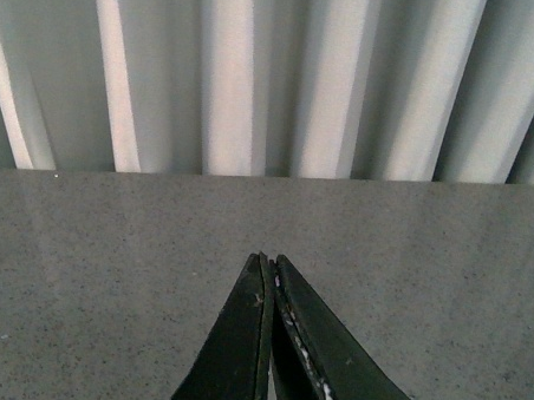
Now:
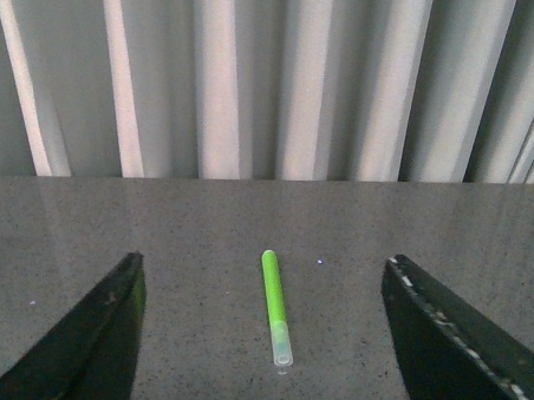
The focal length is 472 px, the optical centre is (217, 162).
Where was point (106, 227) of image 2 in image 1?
[96, 235]
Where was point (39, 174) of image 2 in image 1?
[19, 166]
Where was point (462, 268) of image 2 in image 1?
[519, 294]
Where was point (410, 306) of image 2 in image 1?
on the gripper
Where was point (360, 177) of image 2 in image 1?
[389, 176]
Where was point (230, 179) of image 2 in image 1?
[240, 176]
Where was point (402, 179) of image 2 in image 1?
[437, 179]
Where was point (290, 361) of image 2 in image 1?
out of view
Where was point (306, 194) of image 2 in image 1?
[328, 196]
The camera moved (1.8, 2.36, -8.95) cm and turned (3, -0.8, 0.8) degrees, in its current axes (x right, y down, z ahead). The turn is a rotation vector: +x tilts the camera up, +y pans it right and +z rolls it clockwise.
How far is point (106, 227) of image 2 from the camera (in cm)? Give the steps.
Match in image 1: (96, 235)
Lens distortion: small
Without the rotation = (96, 235) rotated by (-3, 0.8, -0.8) degrees = (103, 262)
Shift in y = 262 - 227 = 35 px
Pixels from centre = 262 - 162 = 100 px
Depth = (focal length * move down - pixels from centre * move ahead) / shift = (472 * 2.36 - 100 * (-8.95)) / 35 = (1113.92 - (-895)) / 35 = 2008.92 / 35 = 57.4 cm
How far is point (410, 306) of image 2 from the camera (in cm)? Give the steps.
Match in image 1: it moves with the camera, so can't triangulate
Estimated depth ≈ 8.4 cm
